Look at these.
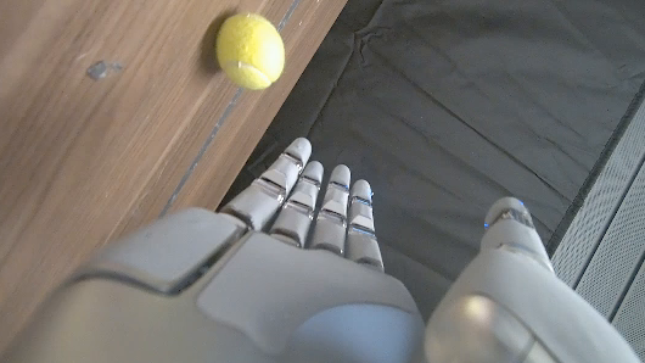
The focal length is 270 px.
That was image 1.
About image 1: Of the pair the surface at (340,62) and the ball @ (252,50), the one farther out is the surface at (340,62).
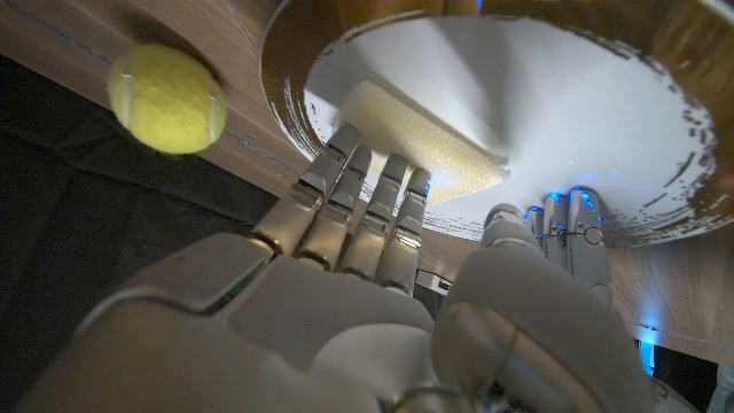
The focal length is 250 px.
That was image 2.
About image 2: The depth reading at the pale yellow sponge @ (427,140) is 13 cm.
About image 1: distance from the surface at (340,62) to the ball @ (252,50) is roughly 44 cm
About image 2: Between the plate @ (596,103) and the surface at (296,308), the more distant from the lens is the plate @ (596,103).
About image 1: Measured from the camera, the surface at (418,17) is 66 cm away.
